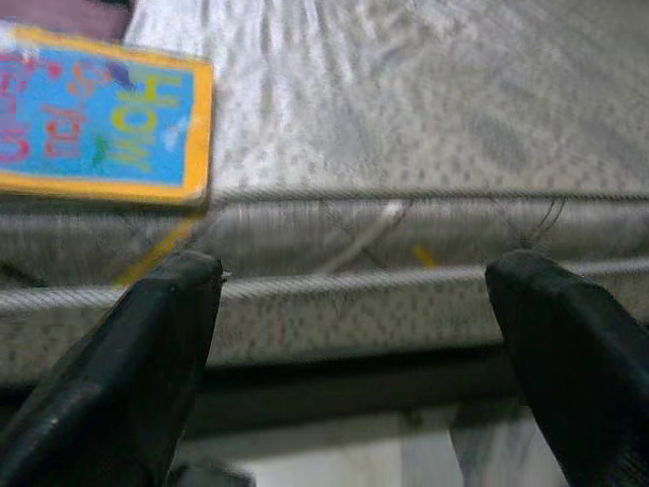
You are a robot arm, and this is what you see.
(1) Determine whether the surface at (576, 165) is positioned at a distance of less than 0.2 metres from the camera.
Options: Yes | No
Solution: No
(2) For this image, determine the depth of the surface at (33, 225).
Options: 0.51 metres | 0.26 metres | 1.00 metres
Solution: 0.26 metres
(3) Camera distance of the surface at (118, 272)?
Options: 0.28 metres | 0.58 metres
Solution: 0.28 metres
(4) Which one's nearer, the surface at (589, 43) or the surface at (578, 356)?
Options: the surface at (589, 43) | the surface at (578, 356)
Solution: the surface at (578, 356)
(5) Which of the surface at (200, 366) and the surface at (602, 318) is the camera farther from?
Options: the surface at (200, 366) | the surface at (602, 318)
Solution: the surface at (200, 366)
